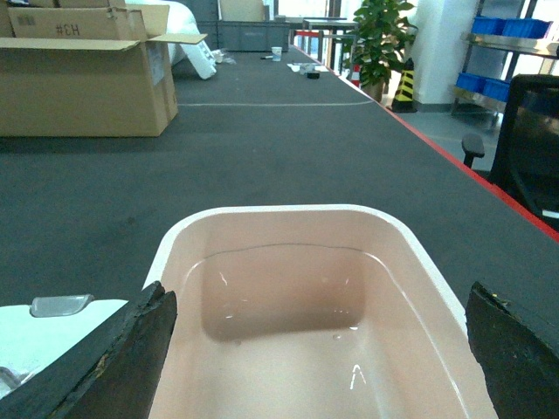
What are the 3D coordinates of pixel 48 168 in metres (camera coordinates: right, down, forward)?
(-0.543, -0.117, 0.807)

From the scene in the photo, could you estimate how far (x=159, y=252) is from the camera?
0.988ft

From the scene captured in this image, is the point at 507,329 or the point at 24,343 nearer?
the point at 507,329

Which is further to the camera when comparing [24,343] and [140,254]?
[140,254]

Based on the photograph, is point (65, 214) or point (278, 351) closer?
point (278, 351)

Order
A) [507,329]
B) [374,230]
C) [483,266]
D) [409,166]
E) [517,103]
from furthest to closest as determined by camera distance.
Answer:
[517,103], [409,166], [483,266], [374,230], [507,329]

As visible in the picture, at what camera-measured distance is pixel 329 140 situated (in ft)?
3.310

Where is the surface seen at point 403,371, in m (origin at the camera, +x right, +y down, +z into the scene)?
(0.108, 0.140, 0.323)

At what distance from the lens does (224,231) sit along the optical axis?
362mm

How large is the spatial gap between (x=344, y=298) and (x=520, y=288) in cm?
27.2

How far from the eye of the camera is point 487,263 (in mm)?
540

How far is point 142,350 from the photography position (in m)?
0.081

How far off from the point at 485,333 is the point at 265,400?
300 mm

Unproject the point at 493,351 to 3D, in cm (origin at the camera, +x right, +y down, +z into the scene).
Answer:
(5.2, 3.3, 8.8)

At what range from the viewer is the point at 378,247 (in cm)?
36.4

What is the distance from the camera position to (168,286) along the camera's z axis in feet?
0.955

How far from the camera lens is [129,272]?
0.509 metres

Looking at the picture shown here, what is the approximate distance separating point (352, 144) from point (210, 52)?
4.206ft

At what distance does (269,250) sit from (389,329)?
14.6 cm

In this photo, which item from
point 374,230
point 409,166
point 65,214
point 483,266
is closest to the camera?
point 374,230

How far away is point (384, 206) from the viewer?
26.88 inches

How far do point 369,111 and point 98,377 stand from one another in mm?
1324

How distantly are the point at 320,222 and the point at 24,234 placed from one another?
0.519 m
